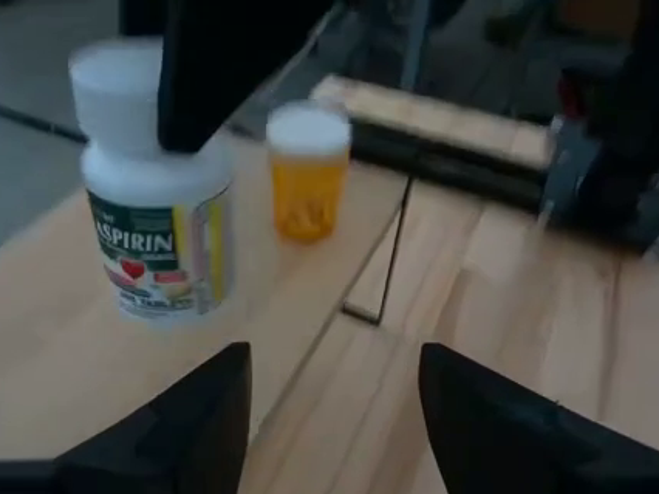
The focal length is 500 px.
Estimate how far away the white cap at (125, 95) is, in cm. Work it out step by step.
Real span: about 2.5 cm
Opposite edges: (73, 95), (157, 95)
Apparent span = 157 - 73 = 84 px
Distance = focal length * real span / apparent span = 500 * 2.5 / 84 = 14.9 cm
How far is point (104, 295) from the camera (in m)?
0.28
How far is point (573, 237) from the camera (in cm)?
52.8
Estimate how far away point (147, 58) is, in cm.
15.2
